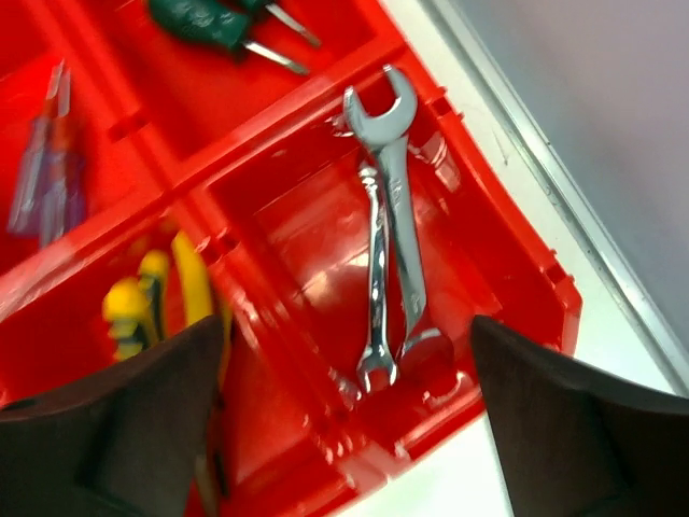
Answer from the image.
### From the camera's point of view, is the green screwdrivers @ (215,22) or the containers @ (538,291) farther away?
the green screwdrivers

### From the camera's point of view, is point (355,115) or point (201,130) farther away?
point (201,130)

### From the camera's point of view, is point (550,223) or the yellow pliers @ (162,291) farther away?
point (550,223)

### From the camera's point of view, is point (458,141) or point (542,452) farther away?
point (458,141)

